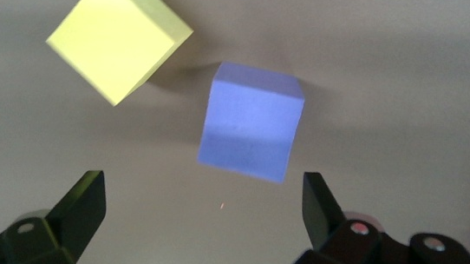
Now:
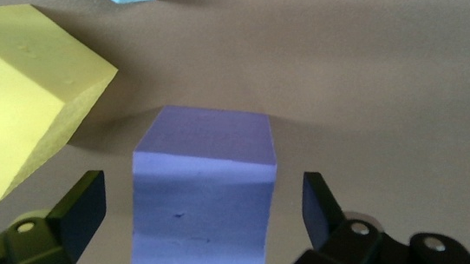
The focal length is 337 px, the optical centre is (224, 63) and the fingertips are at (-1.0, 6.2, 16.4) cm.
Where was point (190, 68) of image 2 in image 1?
[244, 36]
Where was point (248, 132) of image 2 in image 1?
[284, 82]
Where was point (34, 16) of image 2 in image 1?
out of view
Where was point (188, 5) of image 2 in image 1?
out of view
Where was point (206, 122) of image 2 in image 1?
[254, 74]
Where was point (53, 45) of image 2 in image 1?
[158, 6]
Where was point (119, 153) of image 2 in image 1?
[183, 92]
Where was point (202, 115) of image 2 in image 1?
[250, 70]
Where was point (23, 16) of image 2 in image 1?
out of view
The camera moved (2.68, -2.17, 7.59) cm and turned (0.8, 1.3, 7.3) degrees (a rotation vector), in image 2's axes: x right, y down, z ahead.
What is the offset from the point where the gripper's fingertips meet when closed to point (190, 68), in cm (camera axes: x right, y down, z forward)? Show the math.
In image 1: (244, 36)
Lens distortion: small
With the camera's turn undone = (244, 36) rotated by (-0.8, -1.3, -7.3) degrees = (233, 39)
Disparity in x = 233 - 190 = 43 px
Pixels from centre = 233 - 224 = 9 px
Depth = (focal length × move right - pixels from centre × move ahead) / disparity = (337 × 2.68 - 9 × 7.59) / 43 = (903.16 - 68.31) / 43 = 834.85 / 43 = 19.4 cm
Right of the camera = (x - centre x) × depth / focal length = (190 - 224) × 19.4 / 337 = -2.0 cm
Down from the camera = (y - centre y) × depth / focal length = (68 - 63) × 19.4 / 337 = 0.3 cm
From the fingertips = (right, down, depth) - fingertips = (-2.0, 0.3, 19.4) - (-1.0, 6.2, 16.4) = (-1.0, -5.9, 3.0) cm
Would the fingertips close on that exact spot? no
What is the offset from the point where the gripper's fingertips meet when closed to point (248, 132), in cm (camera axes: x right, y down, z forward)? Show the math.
In image 1: (284, 82)
Lens distortion: small
With the camera's turn undone = (284, 82) rotated by (-0.8, -1.3, -7.3) degrees = (278, 79)
Disparity in y = 79 - 132 = -53 px
Pixels from centre = 79 - 63 = 16 px
Depth = (focal length × move down - pixels from centre × move ahead) / disparity = (337 × (-2.17) - 16 × 7.59) / (-53) = (-731.29 - 121.44) / (-53) = -852.73 / (-53) = 16.1 cm
Right of the camera = (x - centre x) × depth / focal length = (248 - 224) × 16.1 / 337 = 1.1 cm
Down from the camera = (y - centre y) × depth / focal length = (132 - 63) × 16.1 / 337 = 3.3 cm
From the fingertips = (right, down, depth) - fingertips = (1.1, 3.3, 16.1) - (-1.0, 6.2, 16.4) = (2.1, -2.9, -0.3) cm
Would the fingertips close on that exact spot? no
